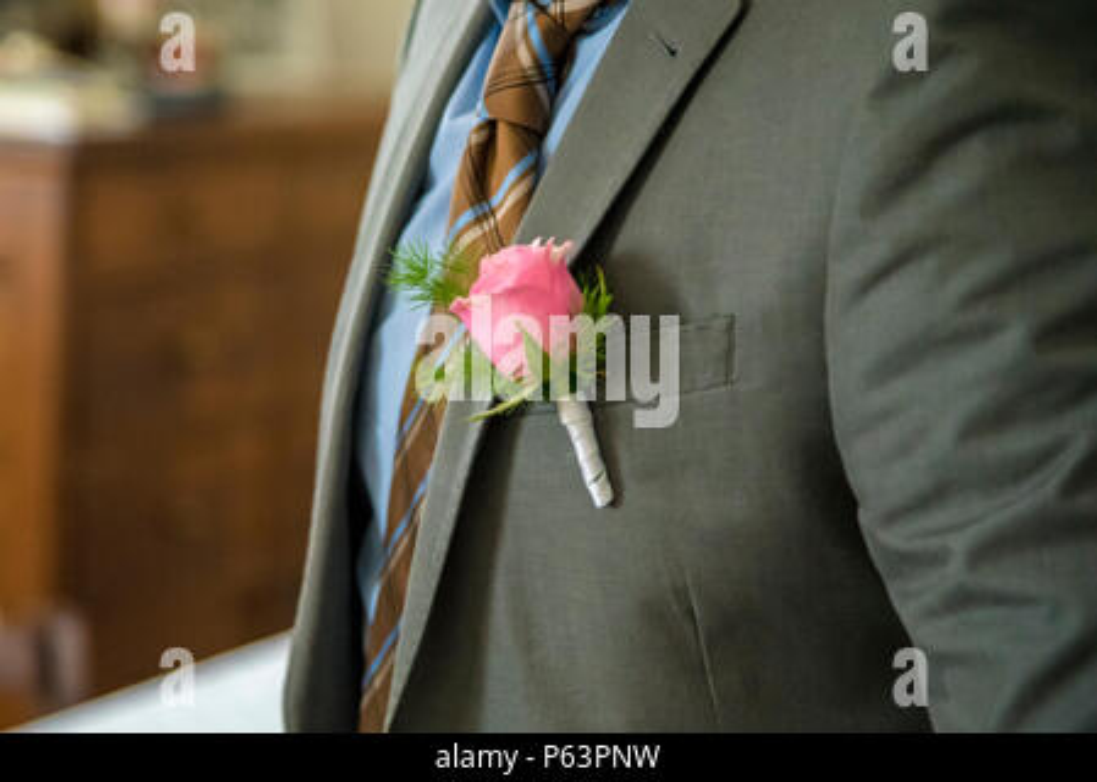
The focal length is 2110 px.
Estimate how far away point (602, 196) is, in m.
0.72
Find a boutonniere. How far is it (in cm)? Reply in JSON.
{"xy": [514, 336], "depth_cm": 70.4}
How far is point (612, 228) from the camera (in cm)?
72.4
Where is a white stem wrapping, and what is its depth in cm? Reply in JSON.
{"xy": [587, 448], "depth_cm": 71.7}
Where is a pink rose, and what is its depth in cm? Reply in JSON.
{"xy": [519, 304], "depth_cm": 69.9}
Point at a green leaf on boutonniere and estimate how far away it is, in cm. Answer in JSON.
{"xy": [431, 274], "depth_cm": 74.8}
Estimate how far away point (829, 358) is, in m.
0.67
